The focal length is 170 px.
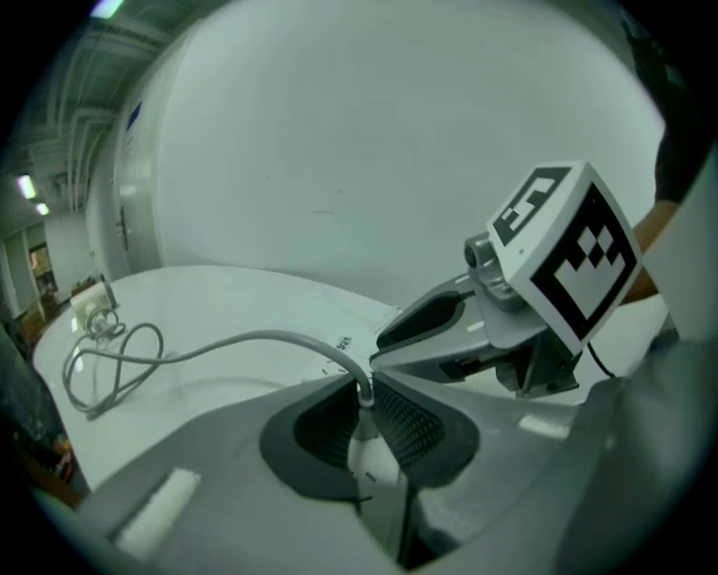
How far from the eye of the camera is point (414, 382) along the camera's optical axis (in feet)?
0.292

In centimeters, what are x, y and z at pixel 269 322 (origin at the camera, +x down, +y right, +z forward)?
(5.4, -14.7, 24.8)

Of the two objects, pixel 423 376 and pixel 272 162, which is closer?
pixel 423 376

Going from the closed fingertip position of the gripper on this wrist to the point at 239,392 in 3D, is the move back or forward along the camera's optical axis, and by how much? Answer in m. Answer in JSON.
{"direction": "forward", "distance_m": 0.026}

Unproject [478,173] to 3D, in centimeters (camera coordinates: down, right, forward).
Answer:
(-25.1, 25.2, 28.5)

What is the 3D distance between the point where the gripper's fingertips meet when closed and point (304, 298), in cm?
25.6

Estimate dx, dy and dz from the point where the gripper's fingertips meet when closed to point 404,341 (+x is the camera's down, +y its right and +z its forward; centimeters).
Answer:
(-1.1, 2.6, 2.2)

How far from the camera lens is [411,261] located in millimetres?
386

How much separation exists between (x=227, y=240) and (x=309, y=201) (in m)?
0.305

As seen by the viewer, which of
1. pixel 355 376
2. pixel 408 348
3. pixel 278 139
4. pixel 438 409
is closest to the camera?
pixel 438 409

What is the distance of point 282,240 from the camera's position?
0.412 m

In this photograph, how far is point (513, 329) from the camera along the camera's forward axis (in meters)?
0.069

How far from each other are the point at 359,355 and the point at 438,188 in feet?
1.179

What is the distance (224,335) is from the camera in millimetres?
206

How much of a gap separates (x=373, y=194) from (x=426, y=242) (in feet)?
0.521

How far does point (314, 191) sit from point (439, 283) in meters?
0.368

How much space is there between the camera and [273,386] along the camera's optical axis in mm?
151

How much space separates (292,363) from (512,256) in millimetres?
220

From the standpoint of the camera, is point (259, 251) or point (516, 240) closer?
point (516, 240)

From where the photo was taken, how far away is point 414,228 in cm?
35.6

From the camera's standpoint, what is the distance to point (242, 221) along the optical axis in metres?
0.404

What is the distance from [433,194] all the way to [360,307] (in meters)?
0.283

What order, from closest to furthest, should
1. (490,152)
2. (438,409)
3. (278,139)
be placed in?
1. (438,409)
2. (490,152)
3. (278,139)

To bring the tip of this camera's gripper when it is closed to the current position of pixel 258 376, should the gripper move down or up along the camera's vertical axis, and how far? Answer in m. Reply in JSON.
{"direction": "down", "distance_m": 0.044}

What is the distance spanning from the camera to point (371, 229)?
37.2 centimetres

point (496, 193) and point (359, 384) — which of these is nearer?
point (359, 384)

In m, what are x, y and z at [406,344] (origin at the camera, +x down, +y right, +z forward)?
(0.043, 0.035, 0.127)
